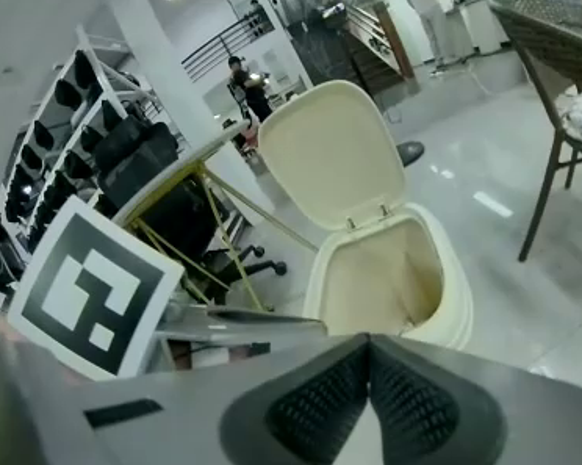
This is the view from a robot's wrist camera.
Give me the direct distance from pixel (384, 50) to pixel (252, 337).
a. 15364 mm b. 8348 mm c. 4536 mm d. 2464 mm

c. 4536 mm

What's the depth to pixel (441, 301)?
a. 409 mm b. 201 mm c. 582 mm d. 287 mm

b. 201 mm

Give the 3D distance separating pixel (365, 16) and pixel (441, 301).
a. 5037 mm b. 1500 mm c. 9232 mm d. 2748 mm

a. 5037 mm

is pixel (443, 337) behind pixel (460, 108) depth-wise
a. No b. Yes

a. No

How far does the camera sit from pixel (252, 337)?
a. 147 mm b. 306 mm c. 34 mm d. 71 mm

a. 147 mm

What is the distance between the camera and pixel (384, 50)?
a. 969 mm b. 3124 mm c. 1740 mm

b. 3124 mm

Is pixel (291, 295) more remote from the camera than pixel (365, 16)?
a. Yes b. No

b. No

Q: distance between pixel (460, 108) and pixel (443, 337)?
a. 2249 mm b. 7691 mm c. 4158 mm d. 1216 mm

a. 2249 mm

